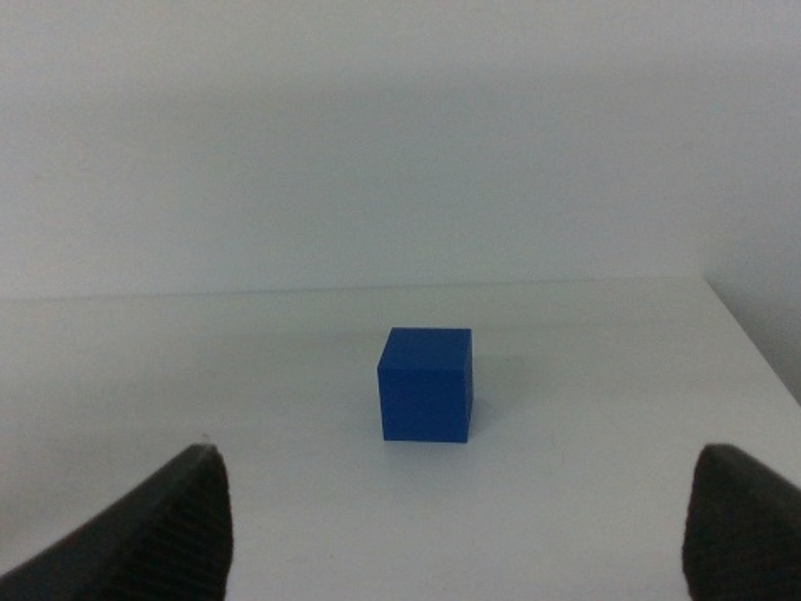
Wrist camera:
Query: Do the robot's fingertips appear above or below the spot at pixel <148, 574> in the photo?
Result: Above.
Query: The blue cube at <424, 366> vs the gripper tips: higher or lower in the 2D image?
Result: Higher.
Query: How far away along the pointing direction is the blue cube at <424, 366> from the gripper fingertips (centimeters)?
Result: 28.3 cm.
